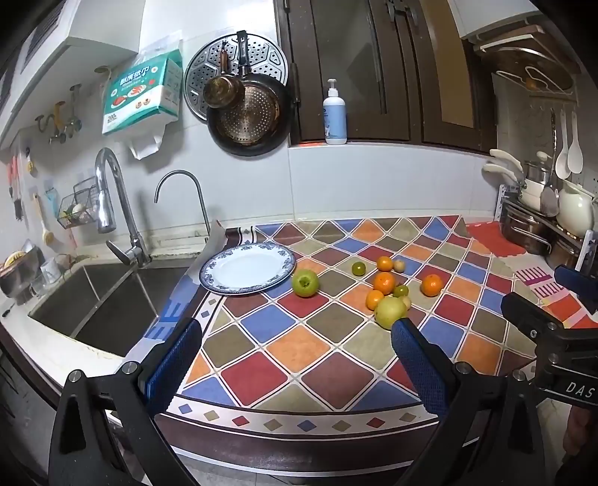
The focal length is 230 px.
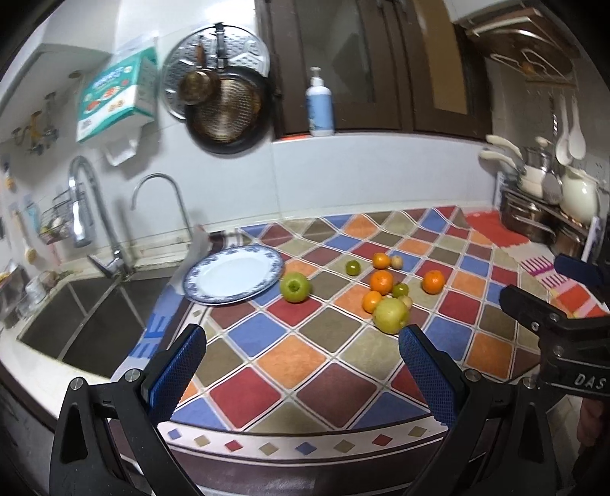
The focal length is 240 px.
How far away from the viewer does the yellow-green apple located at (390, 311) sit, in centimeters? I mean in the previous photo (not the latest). Approximately 30.0 cm.
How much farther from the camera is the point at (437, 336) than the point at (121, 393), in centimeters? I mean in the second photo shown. Approximately 21.9 cm.
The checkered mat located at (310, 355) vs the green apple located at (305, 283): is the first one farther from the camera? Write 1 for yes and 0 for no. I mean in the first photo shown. 0
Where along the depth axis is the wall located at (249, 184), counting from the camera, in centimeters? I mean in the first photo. Approximately 59.9 cm.
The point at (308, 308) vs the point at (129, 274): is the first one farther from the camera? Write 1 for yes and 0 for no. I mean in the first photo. 0
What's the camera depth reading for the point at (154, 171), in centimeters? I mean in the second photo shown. Approximately 52.1 cm.
